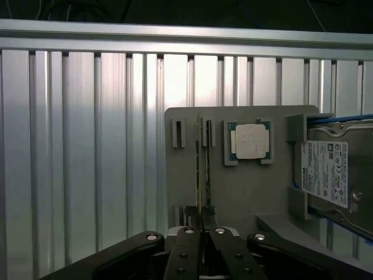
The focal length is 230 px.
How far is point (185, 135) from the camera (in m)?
0.274
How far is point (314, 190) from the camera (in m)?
0.256
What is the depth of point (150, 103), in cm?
29.7
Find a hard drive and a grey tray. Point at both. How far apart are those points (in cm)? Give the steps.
Hard drive: at (329, 175), depth ≈ 23.2 cm
Grey tray: at (245, 199), depth ≈ 30.0 cm
Gap in the image plane ≈ 8.0 cm
Depth gap = 30.0 - 23.2 = 6.8 cm
Distance = √(gap in the image plane² + depth gap²) = √(8.0² + 6.8²) = 10.5 cm
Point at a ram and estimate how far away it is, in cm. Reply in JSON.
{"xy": [208, 169], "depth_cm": 28.2}
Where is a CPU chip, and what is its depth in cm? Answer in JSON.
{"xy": [252, 142], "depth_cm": 28.5}
